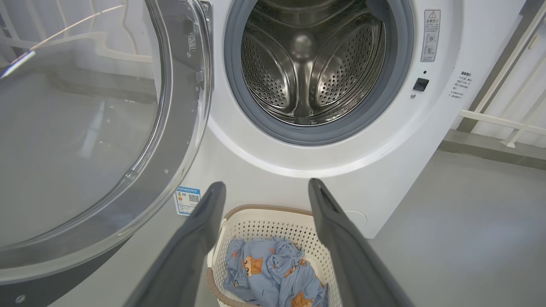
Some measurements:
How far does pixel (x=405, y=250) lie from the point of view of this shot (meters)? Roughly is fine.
approximately 0.60 meters
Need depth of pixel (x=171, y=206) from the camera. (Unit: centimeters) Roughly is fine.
approximately 62 centimeters
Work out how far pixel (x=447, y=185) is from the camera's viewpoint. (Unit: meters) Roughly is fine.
approximately 0.91 meters
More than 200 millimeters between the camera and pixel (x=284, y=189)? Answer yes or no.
yes
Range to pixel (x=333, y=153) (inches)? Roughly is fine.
approximately 18 inches
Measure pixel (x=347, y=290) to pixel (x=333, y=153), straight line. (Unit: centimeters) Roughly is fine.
approximately 41 centimeters
